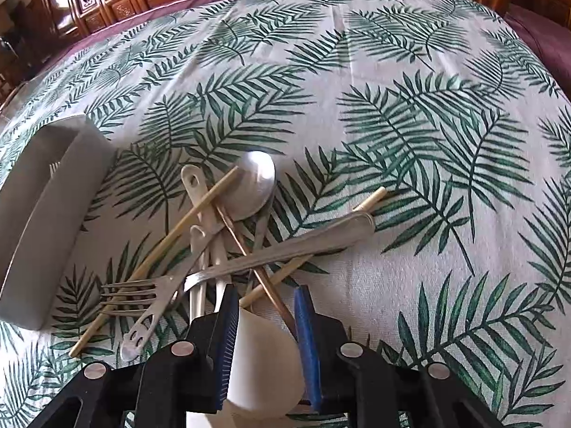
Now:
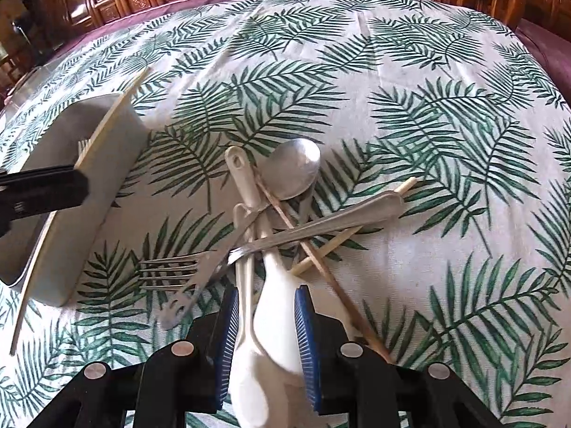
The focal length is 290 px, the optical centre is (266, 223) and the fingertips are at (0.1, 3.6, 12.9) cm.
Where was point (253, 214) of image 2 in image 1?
[208, 237]
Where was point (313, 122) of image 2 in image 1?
[276, 130]
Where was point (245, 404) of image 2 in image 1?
out of view
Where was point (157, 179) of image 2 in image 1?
[120, 201]
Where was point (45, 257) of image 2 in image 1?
[23, 279]
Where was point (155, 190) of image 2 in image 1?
[118, 213]
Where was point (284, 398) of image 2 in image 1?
out of view
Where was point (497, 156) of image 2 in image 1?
[483, 155]
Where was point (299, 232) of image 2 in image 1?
[255, 257]
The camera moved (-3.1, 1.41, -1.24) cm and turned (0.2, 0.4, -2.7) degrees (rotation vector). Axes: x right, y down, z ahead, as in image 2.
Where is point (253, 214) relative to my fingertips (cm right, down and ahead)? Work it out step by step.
Same point in image 1: (208, 237)
Lens distortion: small
Corrected for the turn = (208, 237) rotated by (-0.2, -0.4, 2.7) degrees = (205, 235)
Parallax in x = 205 - 253 = -48 px
Pixels from centre = 205 - 266 = -61 px
Depth = (focal length * move right - pixels from centre * move ahead) / parallax = (290 * (-3.1) - (-61) * (-1.24)) / (-48) = (-899 - 75.64) / (-48) = -974.64 / (-48) = 20.3 cm
Right of the camera = (x - centre x) * depth / focal length = (253 - 266) * 20.3 / 290 = -0.9 cm
Down from the camera = (y - centre y) * depth / focal length = (214 - 223) * 20.3 / 290 = -0.6 cm
Offset = (right, down, depth) - fingertips = (-0.9, -0.6, 20.3) - (0.1, 3.6, 12.9) = (-1.0, -4.2, 7.4) cm
Between the fingers? no
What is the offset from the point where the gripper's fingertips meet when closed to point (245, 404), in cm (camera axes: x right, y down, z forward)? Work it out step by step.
Same point in image 1: out of view, so can't triangulate
Depth by eye ≈ 13.1 cm
Right of the camera ≈ -1.1 cm
Down from the camera ≈ 9.6 cm
Offset = (right, down, depth) - fingertips = (-1.1, 9.6, 13.1) - (0.1, 3.6, 12.9) = (-1.2, 6.0, 0.2) cm
Between the fingers? no
